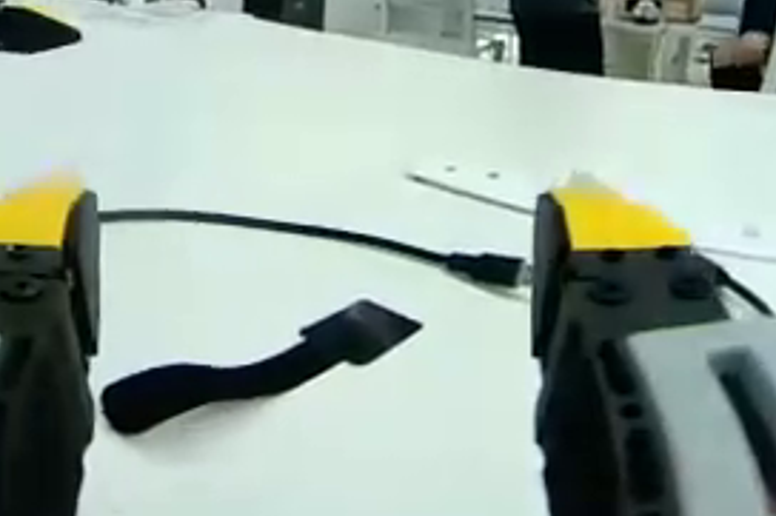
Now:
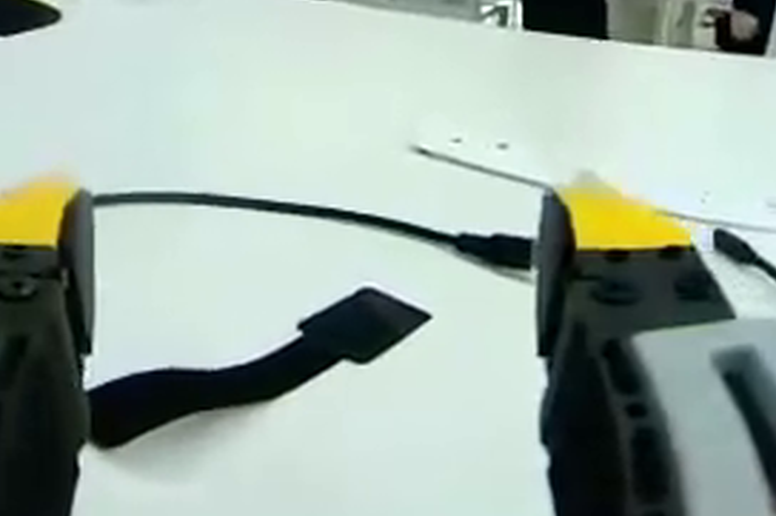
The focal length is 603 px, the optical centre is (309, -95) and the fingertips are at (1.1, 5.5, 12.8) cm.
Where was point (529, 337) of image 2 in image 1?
[522, 341]
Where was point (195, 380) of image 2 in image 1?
[205, 375]
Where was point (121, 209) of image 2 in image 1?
[125, 225]
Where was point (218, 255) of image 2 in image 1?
[218, 268]
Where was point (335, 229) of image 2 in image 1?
[331, 247]
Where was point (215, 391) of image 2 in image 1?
[224, 386]
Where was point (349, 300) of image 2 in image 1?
[346, 310]
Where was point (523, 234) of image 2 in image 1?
[511, 254]
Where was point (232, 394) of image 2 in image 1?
[240, 389]
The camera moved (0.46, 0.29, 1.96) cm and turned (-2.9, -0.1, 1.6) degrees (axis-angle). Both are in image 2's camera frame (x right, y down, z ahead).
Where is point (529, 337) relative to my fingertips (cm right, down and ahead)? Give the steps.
Match in image 1: (522, 341)
Lens distortion: too large to triangulate
Estimated depth ≈ 17.5 cm
Right of the camera ≈ 8.4 cm
Down from the camera ≈ 16.5 cm
From the fingertips = (right, down, depth) − fingertips = (8.4, 16.5, 17.5) − (1.1, 5.5, 12.8) = (7.3, 11.0, 4.7) cm
Between the fingers? no
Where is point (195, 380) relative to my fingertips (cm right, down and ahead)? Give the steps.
Match in image 1: (205, 375)
Lens distortion: noticeable, but triangulation still works here
With the camera's turn undone = (205, 375) rotated by (2.9, 0.1, -1.6) degrees = (222, 330)
Shift in y = 330 − 380 = -50 px
Pixels from centre = 330 − (-95) = 425 px
Depth = (focal length × move down − pixels from centre × move ahead) ÷ shift = (603 × 0.29 − 425 × 1.96) ÷ (-50) = (174.87 − 833) ÷ (-50) = -658.13 ÷ (-50) = 13.2 cm
Right of the camera ≈ -3.3 cm
Down from the camera ≈ 13.8 cm
From the fingertips = (right, down, depth) − fingertips = (-3.3, 13.8, 13.2) − (1.1, 5.5, 12.8) = (-4.4, 8.3, 0.4) cm
Between the fingers? no
